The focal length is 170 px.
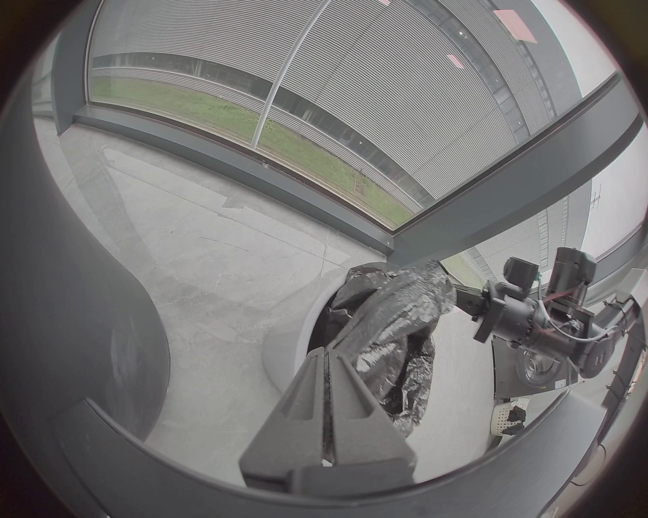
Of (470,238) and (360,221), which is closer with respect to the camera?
(470,238)

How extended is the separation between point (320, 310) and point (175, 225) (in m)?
0.369

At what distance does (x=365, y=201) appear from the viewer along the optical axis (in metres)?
0.542

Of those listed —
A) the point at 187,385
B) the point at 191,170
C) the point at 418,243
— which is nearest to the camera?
the point at 187,385

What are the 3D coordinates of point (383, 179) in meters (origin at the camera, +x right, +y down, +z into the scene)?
(0.170, -0.230, 0.460)

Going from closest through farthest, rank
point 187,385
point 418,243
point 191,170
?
point 187,385 < point 191,170 < point 418,243

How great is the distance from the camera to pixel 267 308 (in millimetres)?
351

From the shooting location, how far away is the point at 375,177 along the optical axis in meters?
0.458

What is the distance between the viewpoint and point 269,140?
405 millimetres

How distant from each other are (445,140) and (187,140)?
2.163 feet

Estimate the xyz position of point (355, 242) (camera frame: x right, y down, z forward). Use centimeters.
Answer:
(10.6, -5.8, 57.8)

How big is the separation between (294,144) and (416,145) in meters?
0.312

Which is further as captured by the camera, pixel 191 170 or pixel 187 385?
pixel 191 170

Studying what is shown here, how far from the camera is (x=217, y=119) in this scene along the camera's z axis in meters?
0.343

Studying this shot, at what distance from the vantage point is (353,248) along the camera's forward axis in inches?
22.12

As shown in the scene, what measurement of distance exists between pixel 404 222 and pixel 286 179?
422 millimetres

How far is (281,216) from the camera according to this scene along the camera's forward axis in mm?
462

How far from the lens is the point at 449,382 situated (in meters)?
0.598

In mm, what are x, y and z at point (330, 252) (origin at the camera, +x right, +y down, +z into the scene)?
(19, -20, 503)

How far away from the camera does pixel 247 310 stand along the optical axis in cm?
32.8

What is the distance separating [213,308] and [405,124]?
0.568 m

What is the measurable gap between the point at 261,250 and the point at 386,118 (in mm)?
422
